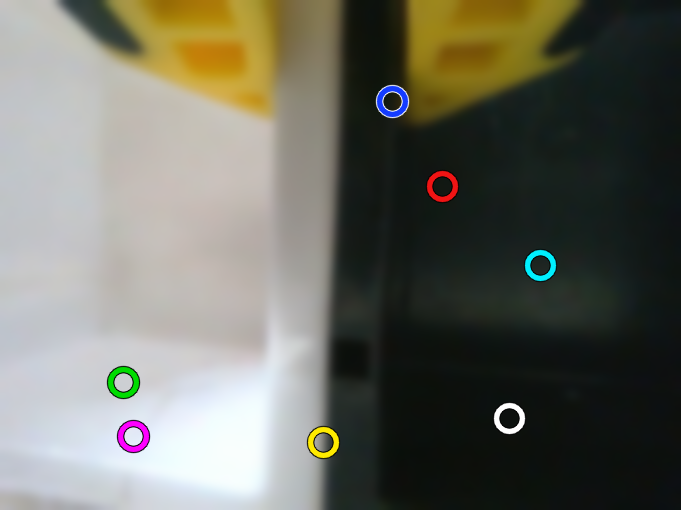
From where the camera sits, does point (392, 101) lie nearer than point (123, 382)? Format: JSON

{"value": true}

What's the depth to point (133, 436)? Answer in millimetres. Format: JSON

{"value_mm": 106}

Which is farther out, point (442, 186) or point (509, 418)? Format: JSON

{"value": "point (442, 186)"}

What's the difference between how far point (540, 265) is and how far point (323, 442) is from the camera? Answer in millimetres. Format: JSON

{"value_mm": 63}

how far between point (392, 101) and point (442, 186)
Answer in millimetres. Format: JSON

{"value_mm": 79}

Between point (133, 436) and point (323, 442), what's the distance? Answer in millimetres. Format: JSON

{"value_mm": 60}

